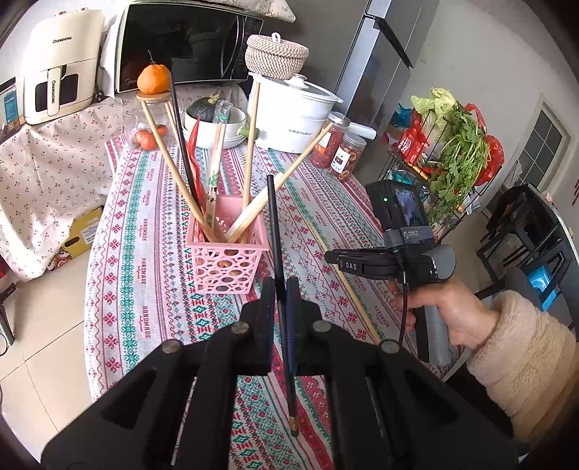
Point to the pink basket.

column 226, row 260

